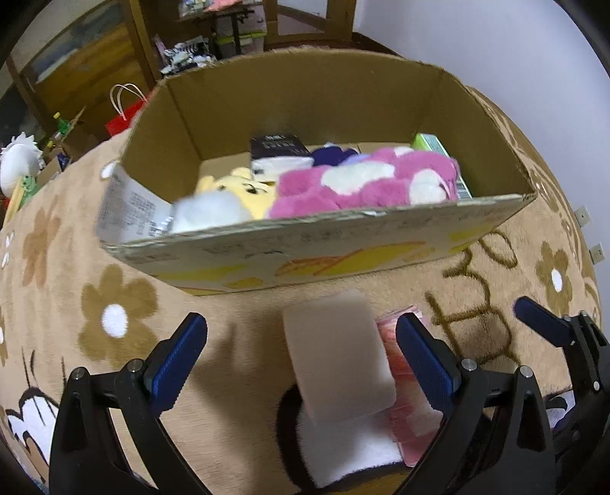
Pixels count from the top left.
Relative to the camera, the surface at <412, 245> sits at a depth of 128 millimetres.
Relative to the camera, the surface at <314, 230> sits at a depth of 84 millimetres.
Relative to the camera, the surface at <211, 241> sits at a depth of 78 millimetres.
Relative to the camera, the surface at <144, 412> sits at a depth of 43 millimetres.
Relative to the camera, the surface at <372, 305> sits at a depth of 174 millimetres.
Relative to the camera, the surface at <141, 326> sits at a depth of 162 millimetres.
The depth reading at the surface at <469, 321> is 165 millimetres.
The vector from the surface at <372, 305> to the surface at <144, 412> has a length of 165 millimetres.
